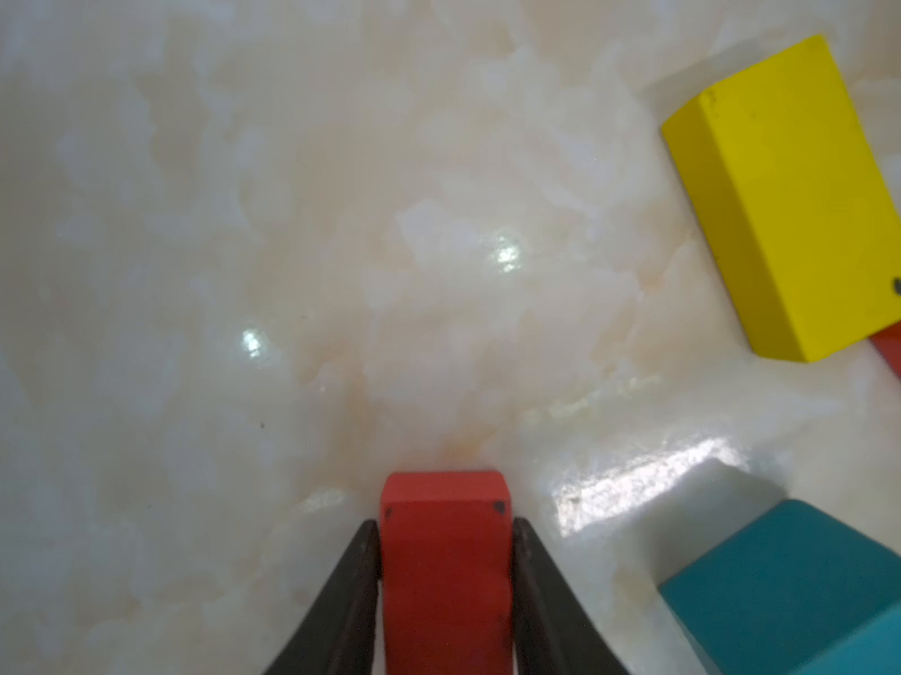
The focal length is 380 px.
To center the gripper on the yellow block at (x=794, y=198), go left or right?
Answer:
right
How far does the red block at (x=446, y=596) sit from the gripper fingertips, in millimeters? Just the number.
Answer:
16
